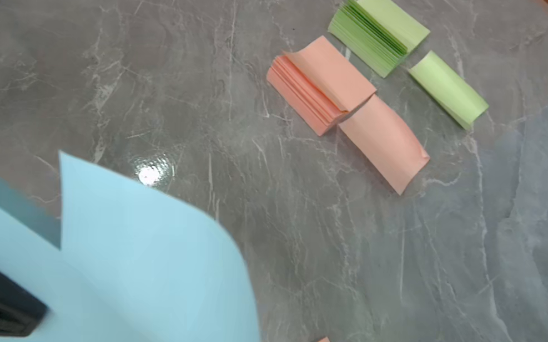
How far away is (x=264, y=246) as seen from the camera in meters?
0.303

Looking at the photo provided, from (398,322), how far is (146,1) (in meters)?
0.364

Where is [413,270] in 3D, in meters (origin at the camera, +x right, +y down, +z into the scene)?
(0.113, 0.077, 0.321)

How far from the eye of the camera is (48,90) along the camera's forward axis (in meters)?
0.320

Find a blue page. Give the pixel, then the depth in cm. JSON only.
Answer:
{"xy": [157, 272], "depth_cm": 8.7}

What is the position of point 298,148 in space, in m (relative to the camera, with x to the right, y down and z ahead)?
(0.020, -0.019, 0.346)

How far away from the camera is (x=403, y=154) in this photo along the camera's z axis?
1.188ft

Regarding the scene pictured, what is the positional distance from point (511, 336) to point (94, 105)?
0.392 metres

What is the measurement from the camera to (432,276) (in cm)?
32.2

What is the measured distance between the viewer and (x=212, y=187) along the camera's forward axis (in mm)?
315

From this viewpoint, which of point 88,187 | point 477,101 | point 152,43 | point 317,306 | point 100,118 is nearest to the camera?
point 88,187

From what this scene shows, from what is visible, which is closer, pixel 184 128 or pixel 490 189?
pixel 184 128

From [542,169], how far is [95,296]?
1.369 feet

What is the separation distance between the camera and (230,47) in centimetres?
37.7

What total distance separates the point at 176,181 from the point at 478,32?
0.363 m

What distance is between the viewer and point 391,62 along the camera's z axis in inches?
15.02

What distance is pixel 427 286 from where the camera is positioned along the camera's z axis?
318mm

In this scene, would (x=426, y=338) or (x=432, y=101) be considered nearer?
(x=426, y=338)
